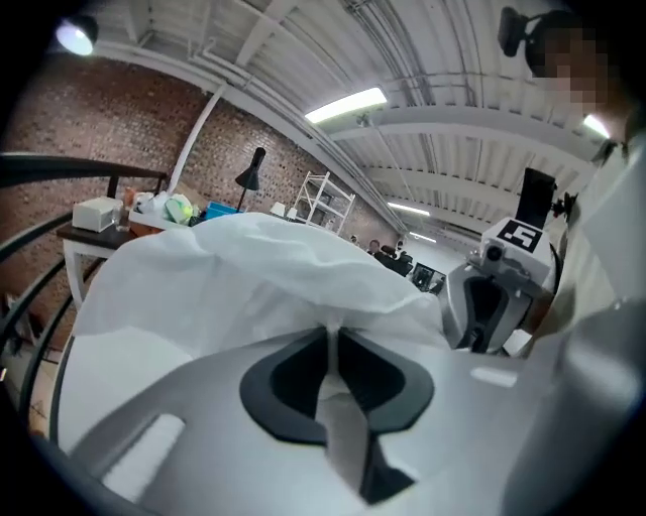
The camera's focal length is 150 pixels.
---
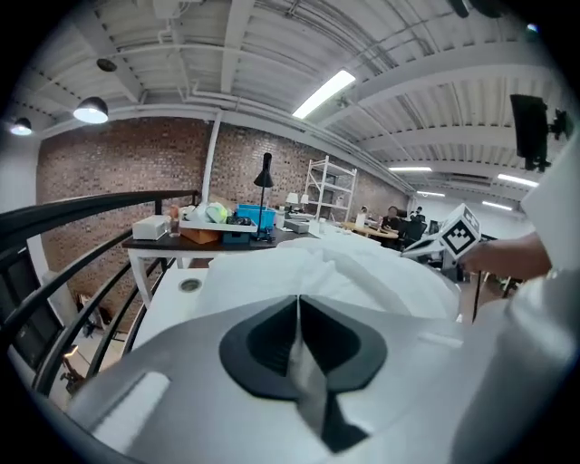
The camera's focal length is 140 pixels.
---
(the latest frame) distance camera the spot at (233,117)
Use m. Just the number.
2.15
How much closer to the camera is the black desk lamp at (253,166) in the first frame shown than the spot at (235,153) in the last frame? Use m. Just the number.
1.79
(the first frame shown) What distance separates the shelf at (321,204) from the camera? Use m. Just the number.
2.77
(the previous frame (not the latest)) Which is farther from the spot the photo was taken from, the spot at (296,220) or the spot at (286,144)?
spot at (296,220)
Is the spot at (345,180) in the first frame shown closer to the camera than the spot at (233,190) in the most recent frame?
Nope.
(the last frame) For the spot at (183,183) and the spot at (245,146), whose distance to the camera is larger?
spot at (245,146)
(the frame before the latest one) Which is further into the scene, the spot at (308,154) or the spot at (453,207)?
spot at (453,207)
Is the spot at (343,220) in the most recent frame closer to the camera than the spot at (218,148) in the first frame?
Nope.
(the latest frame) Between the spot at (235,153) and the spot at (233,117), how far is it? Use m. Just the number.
0.77
